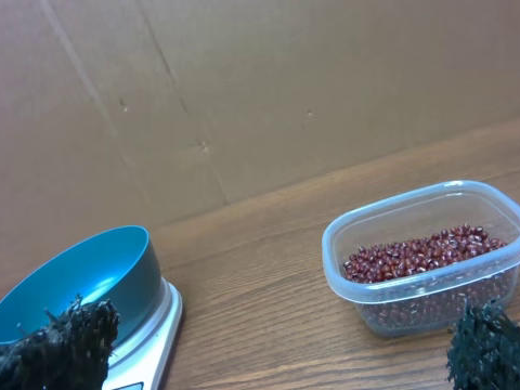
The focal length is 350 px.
Estimate the distance from the fingertips to the bowl at pixel [415, 303]. (Unit: centimetres) -> 19.5 cm.
How deep is the scale at pixel [138, 359] relative to the fingertips, in the gripper's pointing direction? (Unit: centimetres) -> 17.0 cm.
How far to the side of the end effector does the scale at pixel [138, 359] lie? (Unit: centimetres) -> 14.8 cm to the left.
wrist view, how much up or down to line the jaws with the scale at pixel [138, 359]? (Unit: centimetres) -> 21.8 cm down.
